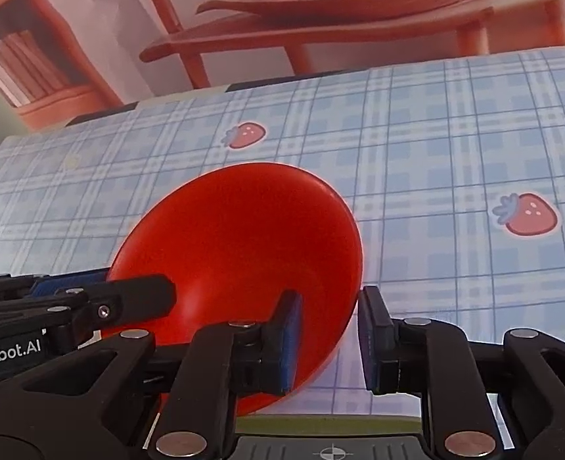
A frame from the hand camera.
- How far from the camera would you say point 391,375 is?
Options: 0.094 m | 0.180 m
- 0.094 m
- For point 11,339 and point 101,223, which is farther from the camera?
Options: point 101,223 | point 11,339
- point 101,223
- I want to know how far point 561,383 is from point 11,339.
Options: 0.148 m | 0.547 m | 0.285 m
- 0.148 m
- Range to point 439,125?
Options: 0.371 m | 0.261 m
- 0.261 m
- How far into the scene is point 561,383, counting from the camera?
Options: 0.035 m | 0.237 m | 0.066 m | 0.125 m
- 0.066 m
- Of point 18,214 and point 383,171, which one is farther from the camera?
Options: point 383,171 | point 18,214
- point 18,214
